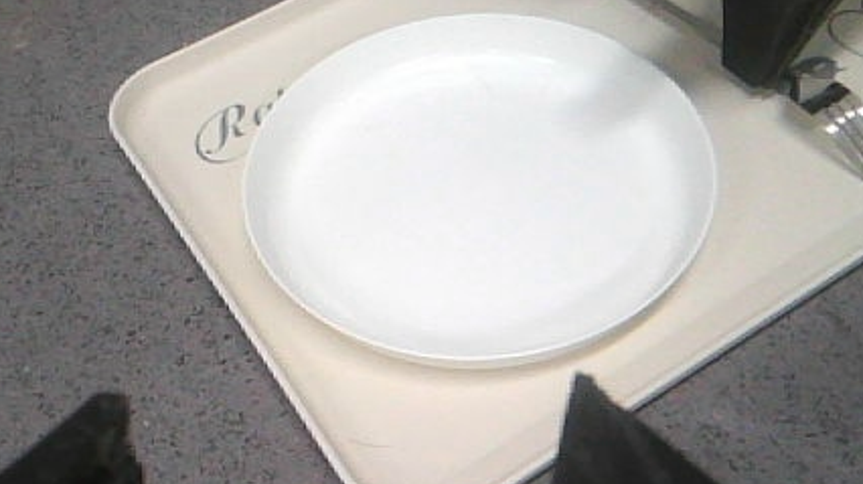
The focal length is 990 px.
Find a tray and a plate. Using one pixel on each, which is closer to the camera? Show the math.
Tray: pixel (426, 444), depth ≈ 33.9 cm
Plate: pixel (481, 187), depth ≈ 40.6 cm
Comparison: 33.9 < 40.6
Closer: tray
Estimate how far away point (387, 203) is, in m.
0.406
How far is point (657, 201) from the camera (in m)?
0.387
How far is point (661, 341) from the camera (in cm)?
35.3
